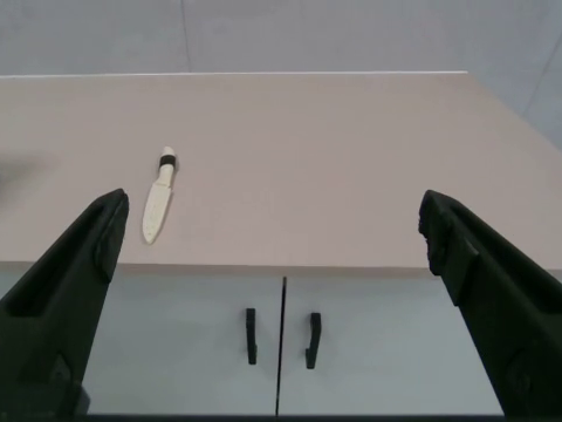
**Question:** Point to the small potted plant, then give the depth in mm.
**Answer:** I can't see the small potted plant here.

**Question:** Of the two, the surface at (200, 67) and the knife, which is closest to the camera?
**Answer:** the knife

